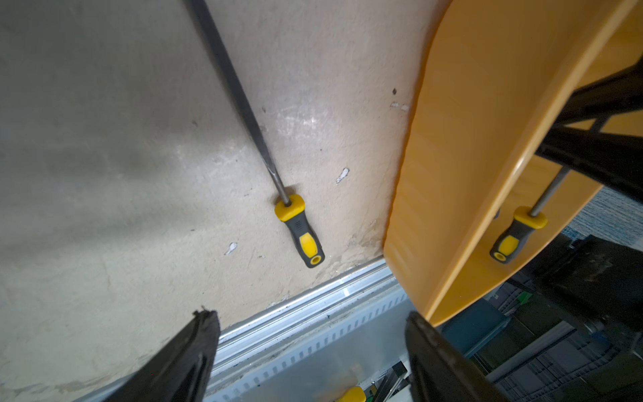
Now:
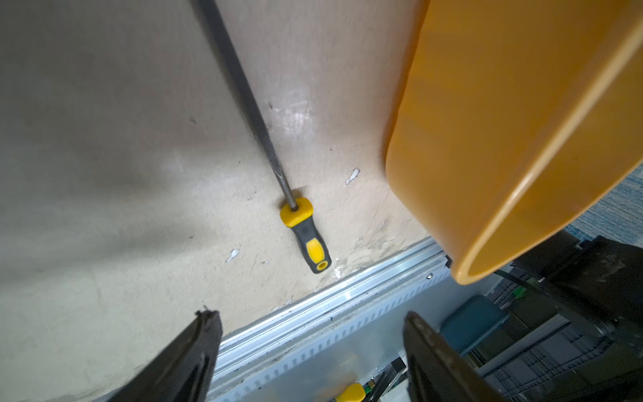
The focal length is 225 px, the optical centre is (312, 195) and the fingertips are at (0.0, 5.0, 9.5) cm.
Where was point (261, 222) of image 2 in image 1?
[257, 217]
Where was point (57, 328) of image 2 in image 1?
[69, 313]
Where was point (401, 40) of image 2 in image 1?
[382, 50]
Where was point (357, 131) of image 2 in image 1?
[345, 133]
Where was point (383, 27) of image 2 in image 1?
[365, 40]
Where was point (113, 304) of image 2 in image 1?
[120, 292]
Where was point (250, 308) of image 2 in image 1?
[248, 302]
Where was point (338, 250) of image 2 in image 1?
[332, 246]
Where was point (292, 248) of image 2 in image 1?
[288, 243]
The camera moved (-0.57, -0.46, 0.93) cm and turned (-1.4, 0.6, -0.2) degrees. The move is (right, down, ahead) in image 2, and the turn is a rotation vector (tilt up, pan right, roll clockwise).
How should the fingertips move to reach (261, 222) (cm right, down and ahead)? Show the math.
In image 1: (257, 217)
Lens distortion: small
With the camera's turn undone = (257, 217) rotated by (1.4, -0.6, 0.2) degrees = (255, 211)
Disparity in y = 211 − 222 = -11 px
Pixels from centre = 211 − 195 = 16 px
Depth = (focal length × move down − pixels from centre × move ahead) ÷ disparity = (225 × (-0.46) − 16 × 0.93) ÷ (-11) = (-103.5 − 14.88) ÷ (-11) = -118.38 ÷ (-11) = 10.8 cm
Right of the camera = (x − centre x) × depth ÷ focal length = (261 − 312) × 10.8 ÷ 225 = -2.4 cm
Down from the camera = (y − centre y) × depth ÷ focal length = (222 − 195) × 10.8 ÷ 225 = 1.3 cm
From the fingertips = (right, down, depth) − fingertips = (-2.4, 1.3, 10.8) − (0.0, 5.0, 9.5) = (-2.4, -3.7, 1.3) cm
Between the fingers? no
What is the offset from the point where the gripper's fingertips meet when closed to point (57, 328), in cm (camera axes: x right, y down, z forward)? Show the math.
In image 1: (69, 313)
Lens distortion: small
With the camera's turn undone = (69, 313) rotated by (1.4, -0.6, 0.2) degrees = (67, 307)
Disparity in y = 307 − 328 = -21 px
Pixels from centre = 307 − 195 = 112 px
Depth = (focal length × move down − pixels from centre × move ahead) ÷ disparity = (225 × (-0.46) − 112 × 0.93) ÷ (-21) = (-103.5 − 104.16) ÷ (-21) = -207.66 ÷ (-21) = 9.9 cm
Right of the camera ≈ -11.3 cm
Down from the camera ≈ 5.5 cm
From the fingertips = (right, down, depth) − fingertips = (-11.3, 5.5, 9.9) − (0.0, 5.0, 9.5) = (-11.3, 0.5, 0.4) cm
Between the fingers? no
